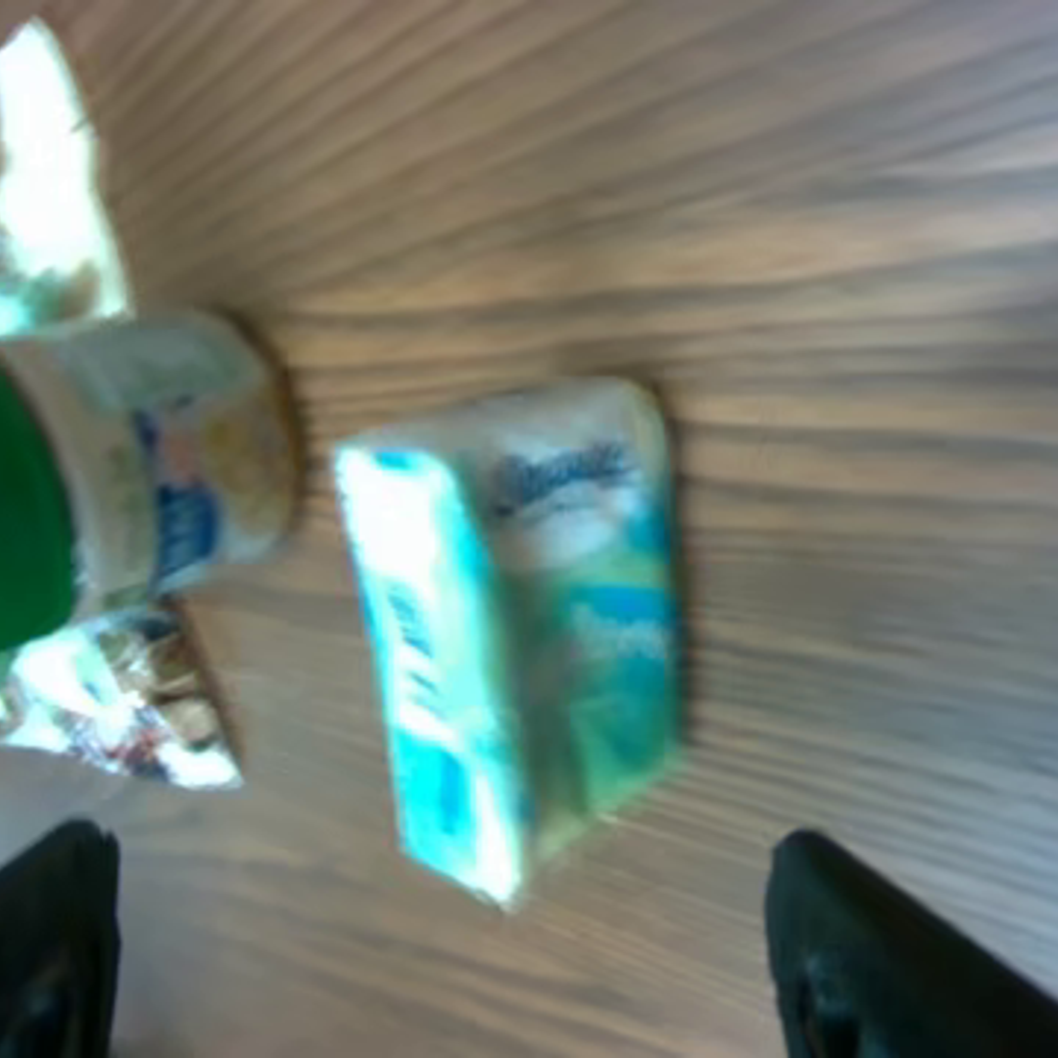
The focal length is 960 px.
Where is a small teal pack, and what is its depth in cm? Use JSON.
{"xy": [506, 495], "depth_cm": 13.4}
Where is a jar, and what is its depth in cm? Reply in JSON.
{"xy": [60, 468], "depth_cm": 18.6}
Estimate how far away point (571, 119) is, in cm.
15.7
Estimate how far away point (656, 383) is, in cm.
16.1
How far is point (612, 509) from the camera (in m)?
0.150
